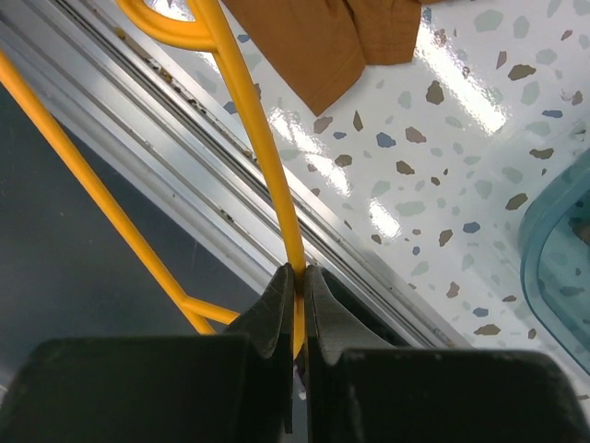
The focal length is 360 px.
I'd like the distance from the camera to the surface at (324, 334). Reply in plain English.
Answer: I'd estimate 7.6 cm.
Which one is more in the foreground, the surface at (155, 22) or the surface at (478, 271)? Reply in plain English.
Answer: The surface at (155, 22).
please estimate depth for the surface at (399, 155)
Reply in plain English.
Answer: Approximately 33.7 cm.
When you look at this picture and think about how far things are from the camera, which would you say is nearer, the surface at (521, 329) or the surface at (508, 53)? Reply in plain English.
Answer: Going with the surface at (508, 53).
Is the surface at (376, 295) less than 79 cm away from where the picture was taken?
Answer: Yes
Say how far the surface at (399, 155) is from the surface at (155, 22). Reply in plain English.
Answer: About 27.1 cm.
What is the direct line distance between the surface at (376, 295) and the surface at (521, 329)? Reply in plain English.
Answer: Close to 16.0 cm.
